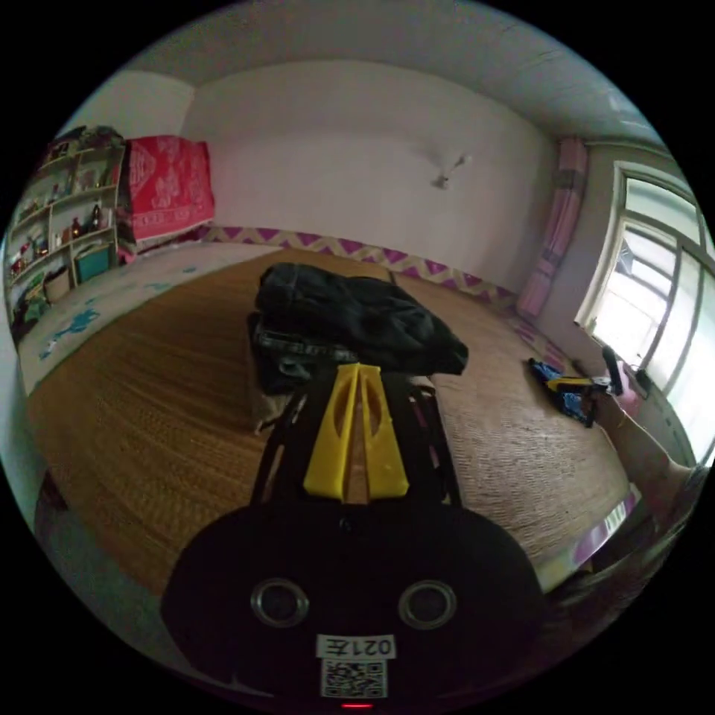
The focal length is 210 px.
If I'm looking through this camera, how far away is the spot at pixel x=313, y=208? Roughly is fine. About 2.0 m.
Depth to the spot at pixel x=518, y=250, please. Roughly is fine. About 1.9 m.
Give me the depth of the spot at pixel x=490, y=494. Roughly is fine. About 0.4 m.
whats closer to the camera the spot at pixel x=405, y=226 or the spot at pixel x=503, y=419 The spot at pixel x=503, y=419.
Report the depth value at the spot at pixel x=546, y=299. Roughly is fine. About 1.8 m.
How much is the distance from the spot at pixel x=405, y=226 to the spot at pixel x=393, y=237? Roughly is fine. About 0.2 m.
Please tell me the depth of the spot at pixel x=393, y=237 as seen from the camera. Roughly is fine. About 2.1 m.
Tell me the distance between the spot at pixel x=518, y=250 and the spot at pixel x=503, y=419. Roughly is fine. About 2.5 m.
